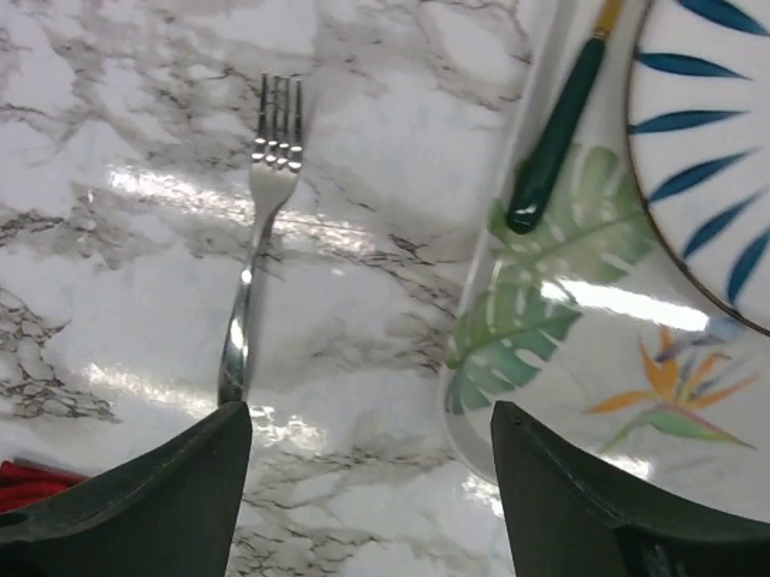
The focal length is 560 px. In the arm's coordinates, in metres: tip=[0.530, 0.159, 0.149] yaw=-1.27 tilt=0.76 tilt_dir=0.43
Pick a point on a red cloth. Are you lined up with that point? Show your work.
Red cloth: pixel (17, 487)
Where the gripper would land if lowered straight down: (410, 352)
Gap right in the picture ≈ -0.204 m
Gap up in the picture ≈ -0.069 m
Picture right, in the arm's axes = (cos(yaw), sin(yaw)) = (cos(-1.27), sin(-1.27)) = (0.296, -0.955)
Picture up, in the arm's axes = (-sin(yaw), cos(yaw)) = (0.955, 0.296)
Move = gap right * picture right + gap up * picture up = -0.204 * (0.296, -0.955) + (-0.069) * (0.955, 0.296) = (-0.126, 0.174) m
New position = tip + move = (0.530, 0.159) + (-0.126, 0.174) = (0.404, 0.333) m
Distance to move = sqrt((-0.126)^2 + 0.174^2) = 0.215 m
Lined up (within 0.02 m)? 0.215 >= 0.02, so no
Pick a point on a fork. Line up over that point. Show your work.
Fork: pixel (276, 163)
Where the gripper would land if lowered straight down: (410, 352)
Gap right in the picture ≈ -0.062 m
Gap up in the picture ≈ 0.091 m
Picture right, in the arm's axes = (cos(yaw), sin(yaw)) = (cos(-1.27), sin(-1.27)) = (0.296, -0.955)
Picture up, in the arm's axes = (-sin(yaw), cos(yaw)) = (0.955, 0.296)
Move = gap right * picture right + gap up * picture up = -0.062 * (0.296, -0.955) + 0.091 * (0.955, 0.296) = (0.069, 0.086) m
New position = tip + move = (0.530, 0.159) + (0.069, 0.086) = (0.599, 0.245) m
Distance to move = sqrt(0.069^2 + 0.086^2) = 0.110 m
Lined up to begin with (within 0.02 m)? 0.110 >= 0.02, so no
